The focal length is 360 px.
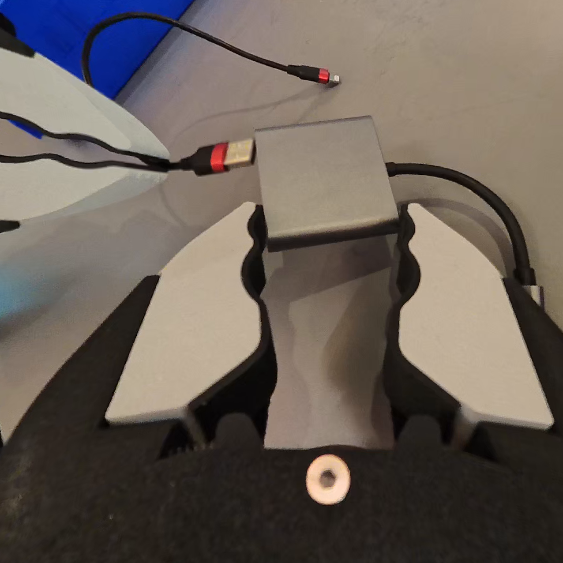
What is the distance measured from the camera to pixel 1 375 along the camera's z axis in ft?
0.99

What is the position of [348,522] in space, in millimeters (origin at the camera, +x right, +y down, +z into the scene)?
(9, 30, 49)

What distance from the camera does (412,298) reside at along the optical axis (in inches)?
3.25

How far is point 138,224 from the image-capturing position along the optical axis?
0.27m

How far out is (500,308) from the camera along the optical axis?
7.7cm

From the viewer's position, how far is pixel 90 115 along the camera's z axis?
0.14 m

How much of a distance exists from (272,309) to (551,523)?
0.487ft

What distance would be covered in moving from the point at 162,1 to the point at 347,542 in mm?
440

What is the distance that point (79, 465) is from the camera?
0.06 m

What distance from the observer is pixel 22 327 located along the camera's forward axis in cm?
30.7

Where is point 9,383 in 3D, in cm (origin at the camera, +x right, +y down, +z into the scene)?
(-18.4, 6.5, 29.1)

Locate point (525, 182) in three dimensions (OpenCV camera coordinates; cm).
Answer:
(10.5, -4.3, 13.5)

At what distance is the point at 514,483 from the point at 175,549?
45mm

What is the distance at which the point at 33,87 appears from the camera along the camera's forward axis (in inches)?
5.17

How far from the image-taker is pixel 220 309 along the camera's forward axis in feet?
0.28

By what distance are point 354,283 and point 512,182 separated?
84mm
